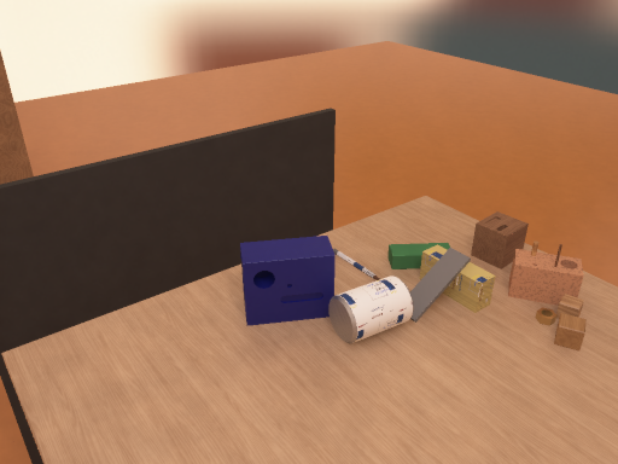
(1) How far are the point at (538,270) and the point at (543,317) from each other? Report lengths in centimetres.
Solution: 8 cm
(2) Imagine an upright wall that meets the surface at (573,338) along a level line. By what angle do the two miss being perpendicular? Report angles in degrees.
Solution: 90°
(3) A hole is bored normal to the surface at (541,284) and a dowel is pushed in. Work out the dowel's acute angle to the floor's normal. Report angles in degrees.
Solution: 90°
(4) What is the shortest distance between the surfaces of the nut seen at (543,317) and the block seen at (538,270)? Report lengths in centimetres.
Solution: 3 cm
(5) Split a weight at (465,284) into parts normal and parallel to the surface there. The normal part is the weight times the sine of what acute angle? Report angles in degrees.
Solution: 1°
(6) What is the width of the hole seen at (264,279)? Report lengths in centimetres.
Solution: 3 cm
